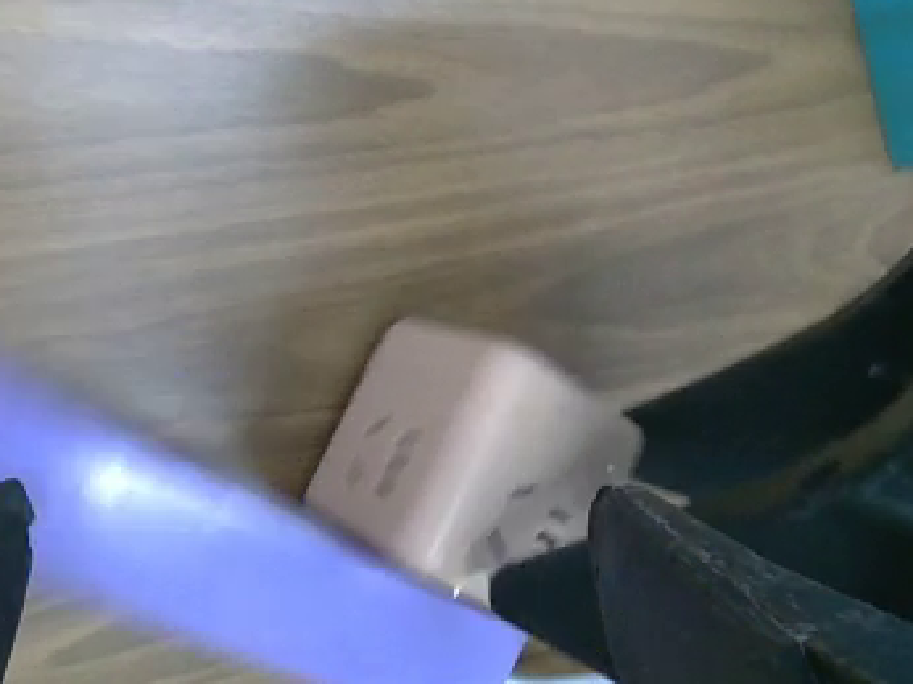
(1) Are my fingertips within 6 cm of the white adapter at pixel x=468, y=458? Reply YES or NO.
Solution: NO
